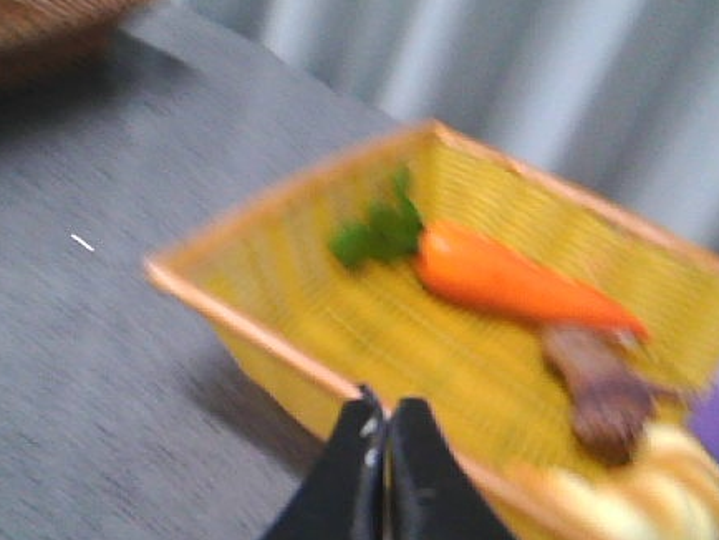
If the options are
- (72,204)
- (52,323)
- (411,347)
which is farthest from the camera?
(72,204)

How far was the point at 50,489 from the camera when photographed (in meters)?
0.31

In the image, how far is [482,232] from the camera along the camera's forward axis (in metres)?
0.53

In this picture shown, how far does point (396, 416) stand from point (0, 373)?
0.945 ft

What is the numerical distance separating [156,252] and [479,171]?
0.22 m

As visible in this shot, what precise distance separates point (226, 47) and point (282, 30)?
6.6 centimetres

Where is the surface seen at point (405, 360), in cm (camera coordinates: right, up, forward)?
(2.4, -4.6, 41.9)

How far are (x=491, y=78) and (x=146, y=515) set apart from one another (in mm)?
514

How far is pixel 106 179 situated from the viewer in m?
0.49

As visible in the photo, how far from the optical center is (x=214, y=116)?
60.3 centimetres

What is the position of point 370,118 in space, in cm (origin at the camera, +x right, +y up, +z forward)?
(0.9, 13.0, 68.7)

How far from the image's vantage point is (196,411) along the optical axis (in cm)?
36.1

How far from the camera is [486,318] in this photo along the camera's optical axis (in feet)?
1.55

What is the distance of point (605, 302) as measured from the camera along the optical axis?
465 millimetres

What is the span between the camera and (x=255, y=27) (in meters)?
0.80

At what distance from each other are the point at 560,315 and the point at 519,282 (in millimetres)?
30

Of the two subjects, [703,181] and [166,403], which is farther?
[703,181]

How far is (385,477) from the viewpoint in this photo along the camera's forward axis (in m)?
0.09

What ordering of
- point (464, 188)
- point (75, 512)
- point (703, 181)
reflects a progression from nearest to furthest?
point (75, 512), point (464, 188), point (703, 181)

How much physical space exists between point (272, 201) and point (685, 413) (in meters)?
0.24

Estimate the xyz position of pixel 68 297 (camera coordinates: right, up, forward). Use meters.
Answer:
(-0.139, -0.013, 0.398)

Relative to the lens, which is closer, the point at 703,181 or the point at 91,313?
the point at 91,313

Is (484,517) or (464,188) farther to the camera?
(464,188)
